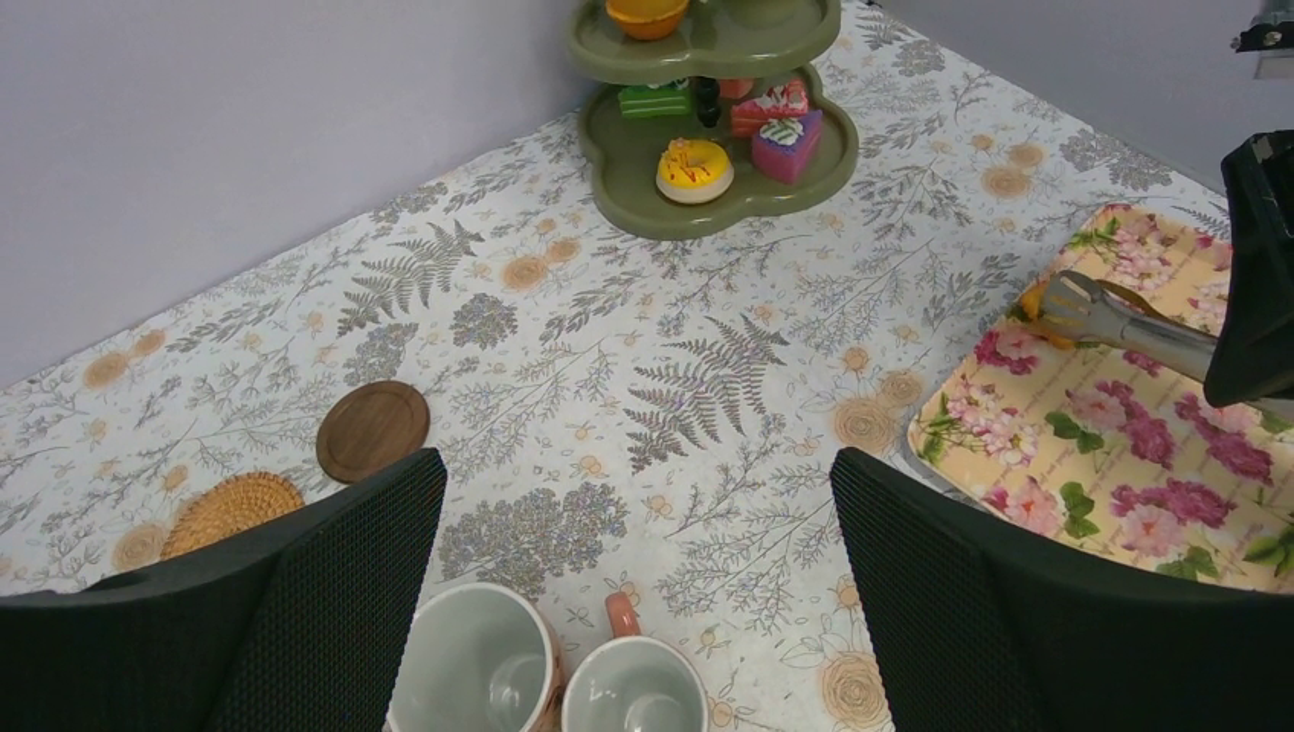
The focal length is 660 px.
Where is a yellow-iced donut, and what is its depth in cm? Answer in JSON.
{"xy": [693, 171], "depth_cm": 57.8}
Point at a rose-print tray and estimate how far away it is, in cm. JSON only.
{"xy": [1081, 438], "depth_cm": 42.9}
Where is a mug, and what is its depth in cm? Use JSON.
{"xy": [478, 682], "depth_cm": 37.5}
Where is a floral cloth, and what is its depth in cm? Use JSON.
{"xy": [653, 377], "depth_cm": 50.4}
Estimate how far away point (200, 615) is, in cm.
6.6
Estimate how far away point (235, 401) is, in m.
0.544
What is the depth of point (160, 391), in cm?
56.2
